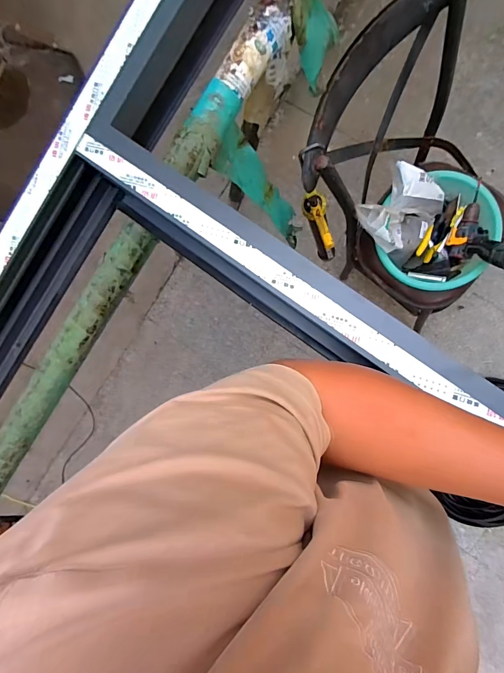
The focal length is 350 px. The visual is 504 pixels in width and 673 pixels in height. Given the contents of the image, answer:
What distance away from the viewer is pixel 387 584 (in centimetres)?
18.2

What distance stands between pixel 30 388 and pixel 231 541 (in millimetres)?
530

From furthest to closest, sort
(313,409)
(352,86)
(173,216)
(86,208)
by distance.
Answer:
1. (352,86)
2. (86,208)
3. (173,216)
4. (313,409)

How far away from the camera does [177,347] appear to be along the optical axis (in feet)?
5.507

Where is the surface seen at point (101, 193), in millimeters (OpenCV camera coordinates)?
(-203, -192, 538)

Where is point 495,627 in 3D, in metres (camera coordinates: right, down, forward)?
(1.003, 1.200, 1.200)

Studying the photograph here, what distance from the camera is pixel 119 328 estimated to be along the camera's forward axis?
179.2 centimetres

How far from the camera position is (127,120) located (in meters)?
0.490

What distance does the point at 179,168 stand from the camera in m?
0.533

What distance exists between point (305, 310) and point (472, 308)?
1.298 metres

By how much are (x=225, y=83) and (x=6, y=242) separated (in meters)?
0.357

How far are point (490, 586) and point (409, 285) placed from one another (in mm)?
1316

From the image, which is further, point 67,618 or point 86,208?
point 86,208

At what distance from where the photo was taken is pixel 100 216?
1.792ft

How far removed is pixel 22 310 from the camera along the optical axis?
1.787ft

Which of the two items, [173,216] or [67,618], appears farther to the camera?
[173,216]

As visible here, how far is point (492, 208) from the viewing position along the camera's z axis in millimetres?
902

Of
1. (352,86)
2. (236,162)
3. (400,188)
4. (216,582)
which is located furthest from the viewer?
(400,188)

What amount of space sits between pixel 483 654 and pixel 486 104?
2.227 metres

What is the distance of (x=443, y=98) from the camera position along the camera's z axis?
34.42 inches

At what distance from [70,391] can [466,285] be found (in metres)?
1.690

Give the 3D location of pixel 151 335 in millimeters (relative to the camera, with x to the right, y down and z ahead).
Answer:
(-464, 10, 1747)

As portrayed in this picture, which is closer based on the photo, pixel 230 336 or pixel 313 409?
pixel 313 409
